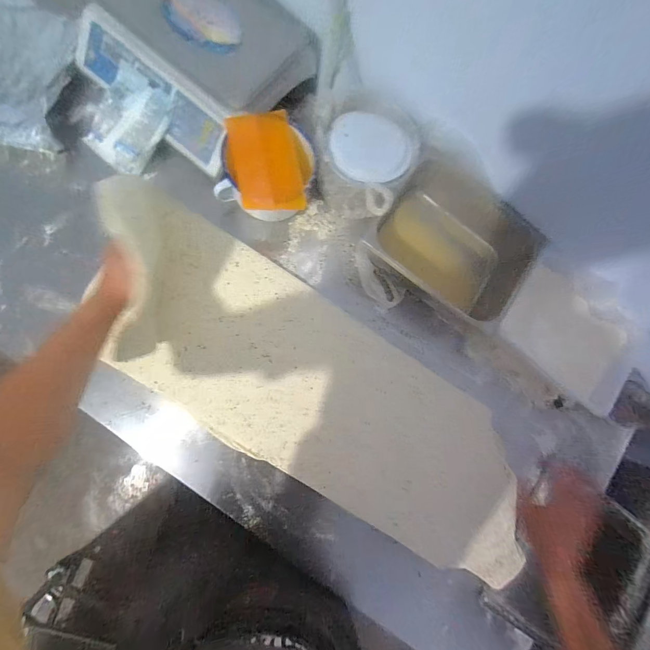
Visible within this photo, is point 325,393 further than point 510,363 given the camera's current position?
No

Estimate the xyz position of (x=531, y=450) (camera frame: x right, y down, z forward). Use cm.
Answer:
(47.5, 28.8, 69.9)

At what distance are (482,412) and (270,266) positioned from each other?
554 mm

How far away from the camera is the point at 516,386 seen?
0.71m

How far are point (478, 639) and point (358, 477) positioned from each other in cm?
44.1

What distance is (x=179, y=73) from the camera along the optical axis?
55.1 cm

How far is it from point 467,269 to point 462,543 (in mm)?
612

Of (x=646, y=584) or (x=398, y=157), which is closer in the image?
(x=398, y=157)

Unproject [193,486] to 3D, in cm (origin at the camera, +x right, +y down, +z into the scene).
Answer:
(-25.2, 31.0, 58.3)

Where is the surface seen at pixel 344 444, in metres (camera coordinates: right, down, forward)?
(0.039, 0.241, 0.610)

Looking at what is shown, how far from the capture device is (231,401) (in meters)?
0.59

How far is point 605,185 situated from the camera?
0.65 m

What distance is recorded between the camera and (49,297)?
1.849ft

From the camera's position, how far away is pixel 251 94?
56.3 cm

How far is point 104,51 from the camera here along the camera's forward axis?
557 millimetres

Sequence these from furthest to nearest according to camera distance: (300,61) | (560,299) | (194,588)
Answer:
(560,299) > (300,61) > (194,588)

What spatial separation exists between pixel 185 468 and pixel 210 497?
0.07 metres

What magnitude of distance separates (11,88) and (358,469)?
94.9 cm

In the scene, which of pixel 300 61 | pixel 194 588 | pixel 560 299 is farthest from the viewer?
pixel 560 299

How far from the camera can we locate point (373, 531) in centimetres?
60.8

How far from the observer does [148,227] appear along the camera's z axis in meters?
0.48

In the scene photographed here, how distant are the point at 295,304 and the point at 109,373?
0.36 meters

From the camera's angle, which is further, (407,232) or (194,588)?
(407,232)
